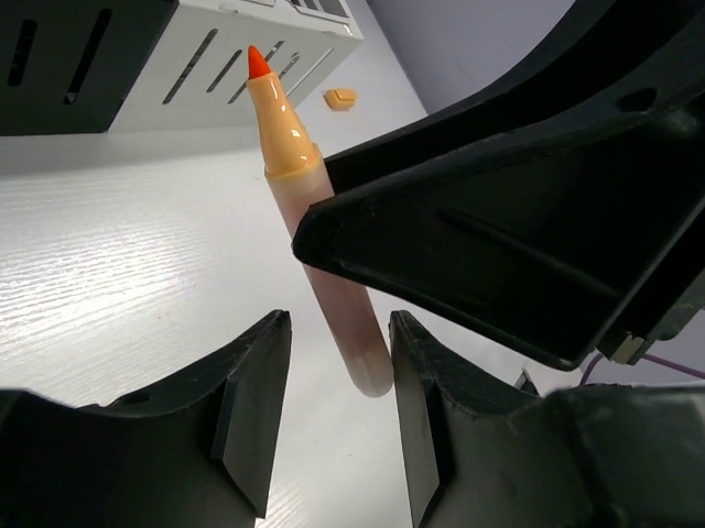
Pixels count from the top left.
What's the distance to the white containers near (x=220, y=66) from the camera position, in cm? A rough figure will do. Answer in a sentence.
The distance from the camera to the white containers near (x=220, y=66) is 30 cm.
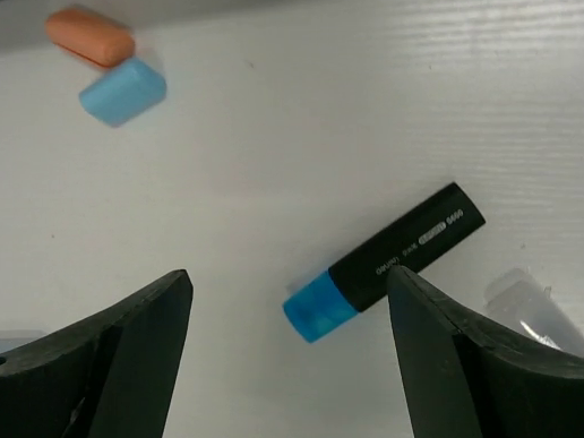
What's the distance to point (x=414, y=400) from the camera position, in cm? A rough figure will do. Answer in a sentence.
The distance from the camera to point (x=414, y=400) is 12 cm.
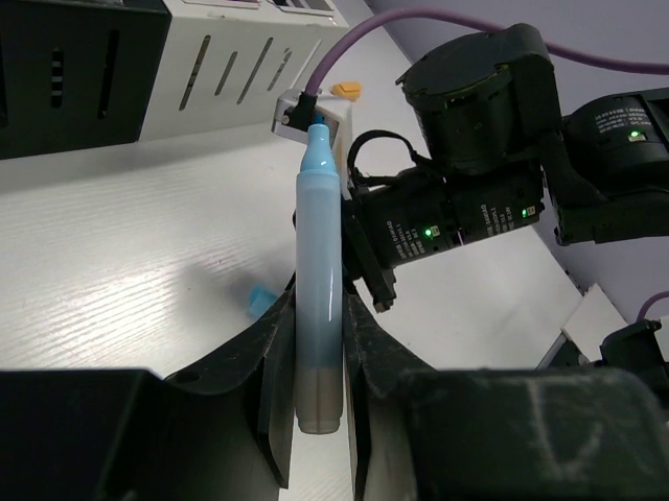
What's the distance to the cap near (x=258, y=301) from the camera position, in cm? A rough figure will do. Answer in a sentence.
The distance from the camera to the cap near (x=258, y=301) is 34 cm.
